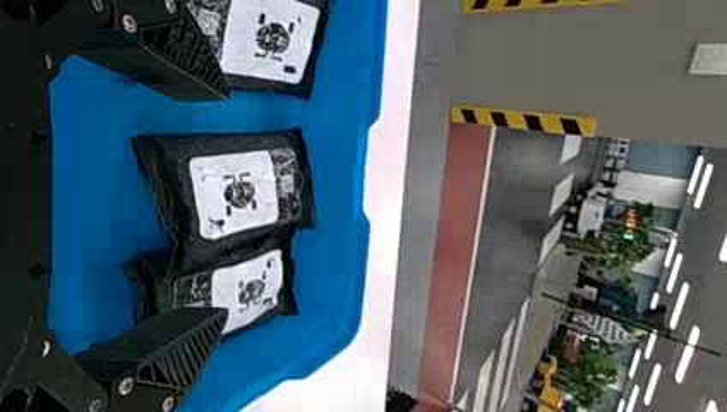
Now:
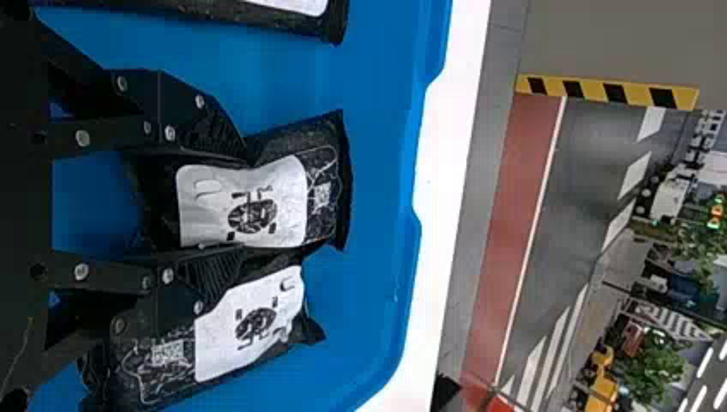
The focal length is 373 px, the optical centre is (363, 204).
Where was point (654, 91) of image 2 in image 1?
[563, 121]
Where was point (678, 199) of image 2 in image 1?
[598, 215]
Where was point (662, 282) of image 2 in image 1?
[593, 290]
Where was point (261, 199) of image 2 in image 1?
moved
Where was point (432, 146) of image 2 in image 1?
[376, 169]
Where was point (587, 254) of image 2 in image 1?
[525, 269]
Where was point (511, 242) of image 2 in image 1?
[456, 260]
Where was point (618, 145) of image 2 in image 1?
[544, 167]
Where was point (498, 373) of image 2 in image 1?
[452, 389]
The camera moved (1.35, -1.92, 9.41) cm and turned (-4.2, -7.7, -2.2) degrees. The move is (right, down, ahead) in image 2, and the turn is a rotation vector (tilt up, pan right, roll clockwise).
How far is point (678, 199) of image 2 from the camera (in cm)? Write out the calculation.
Match in image 1: (598, 215)
Lens distortion: small
With the camera's turn undone = (598, 215) rotated by (4.2, 7.7, 2.2) degrees = (675, 198)
Disparity in x = 675 - 678 = -3 px, too small to triangulate
Depth ≈ 721.9 cm
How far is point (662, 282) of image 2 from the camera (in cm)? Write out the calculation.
Match in image 1: (593, 290)
Lens distortion: small
With the camera's turn undone = (593, 290) rotated by (4.2, 7.7, 2.2) degrees = (661, 279)
Disparity in y = 279 - 282 = -3 px, too small to triangulate
Depth ≈ 941.7 cm
